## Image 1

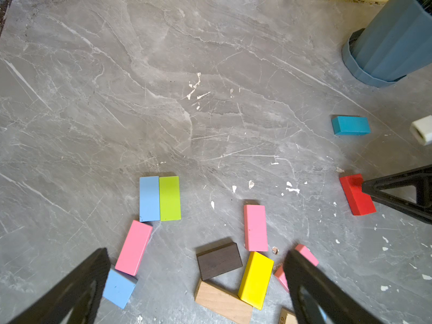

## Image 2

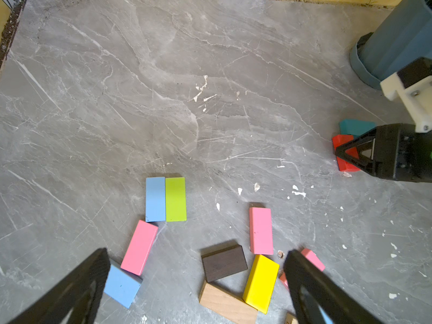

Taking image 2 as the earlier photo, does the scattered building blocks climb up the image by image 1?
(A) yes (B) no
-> (B)
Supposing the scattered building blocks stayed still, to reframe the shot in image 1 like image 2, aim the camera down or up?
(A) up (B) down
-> (B)
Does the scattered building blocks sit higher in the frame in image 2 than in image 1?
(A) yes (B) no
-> (A)
